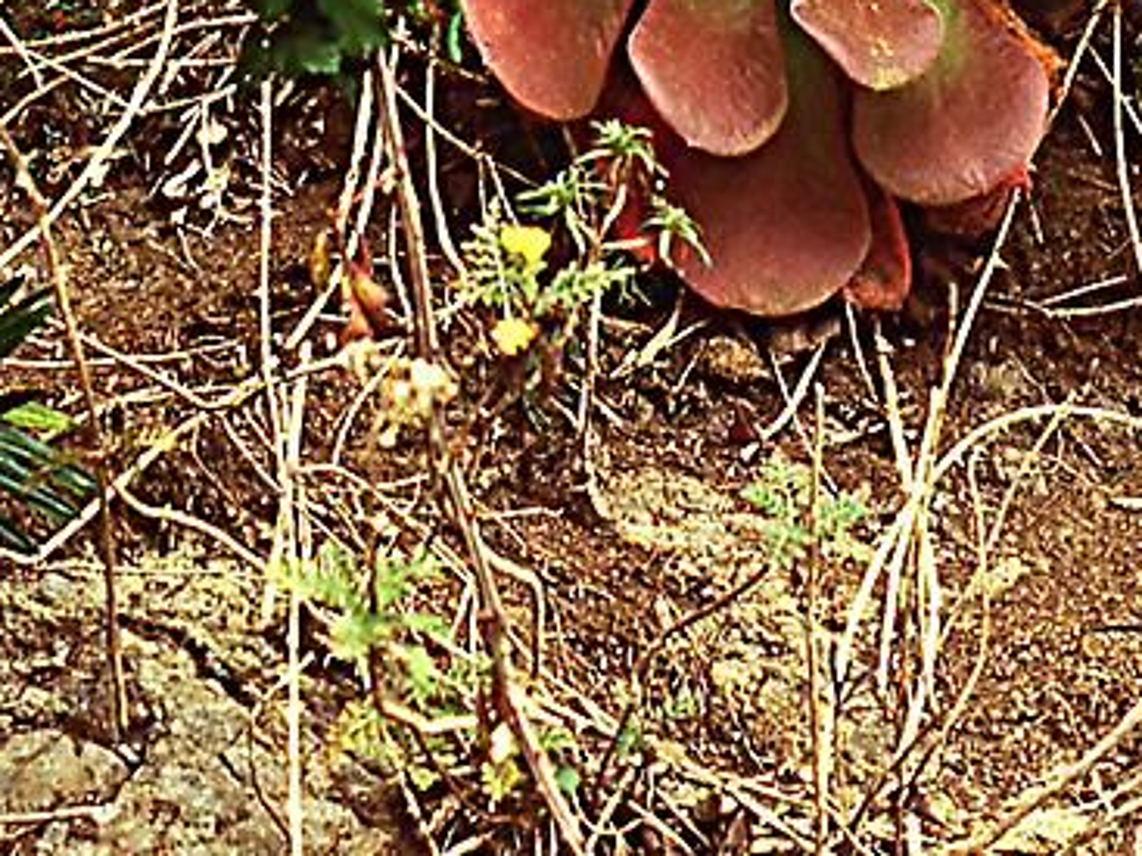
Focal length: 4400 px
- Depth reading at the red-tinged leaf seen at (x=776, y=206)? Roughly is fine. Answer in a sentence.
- The red-tinged leaf seen at (x=776, y=206) sits about 5 feet away.
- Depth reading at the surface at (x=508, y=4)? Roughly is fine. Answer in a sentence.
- The surface at (x=508, y=4) sits about 5 feet away.
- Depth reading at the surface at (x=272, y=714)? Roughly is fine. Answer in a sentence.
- The surface at (x=272, y=714) sits about 5 feet away.
